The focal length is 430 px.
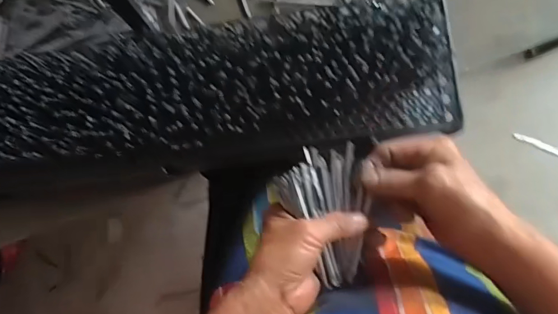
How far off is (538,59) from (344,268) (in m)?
0.883

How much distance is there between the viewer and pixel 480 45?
526 millimetres

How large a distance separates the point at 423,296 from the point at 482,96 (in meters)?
0.828

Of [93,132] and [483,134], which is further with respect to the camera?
[483,134]

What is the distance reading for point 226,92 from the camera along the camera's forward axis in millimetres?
401

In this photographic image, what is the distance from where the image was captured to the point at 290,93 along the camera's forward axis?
40.2 centimetres

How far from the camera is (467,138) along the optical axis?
1055mm

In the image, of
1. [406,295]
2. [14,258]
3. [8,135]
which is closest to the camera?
[406,295]

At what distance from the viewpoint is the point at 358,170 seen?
1.248ft

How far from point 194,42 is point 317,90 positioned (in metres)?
0.128

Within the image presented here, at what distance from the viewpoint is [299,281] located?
0.351 meters

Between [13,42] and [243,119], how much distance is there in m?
0.352

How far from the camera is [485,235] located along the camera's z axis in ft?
1.107

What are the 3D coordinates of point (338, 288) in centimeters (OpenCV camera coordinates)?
(5.0, 11.5, 37.7)

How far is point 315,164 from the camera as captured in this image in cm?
37.9

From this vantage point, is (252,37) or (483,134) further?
(483,134)

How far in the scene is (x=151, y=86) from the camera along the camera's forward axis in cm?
40.1

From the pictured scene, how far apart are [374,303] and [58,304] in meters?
0.906

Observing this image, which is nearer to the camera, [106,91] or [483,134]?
[106,91]

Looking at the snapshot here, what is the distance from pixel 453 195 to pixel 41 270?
996 millimetres

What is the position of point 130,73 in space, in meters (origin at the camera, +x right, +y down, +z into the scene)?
(-0.146, -0.081, 0.403)

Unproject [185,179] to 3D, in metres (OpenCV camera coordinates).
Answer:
(-0.222, 0.053, 0.985)

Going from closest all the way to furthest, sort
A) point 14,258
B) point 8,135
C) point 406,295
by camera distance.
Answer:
point 406,295 → point 8,135 → point 14,258
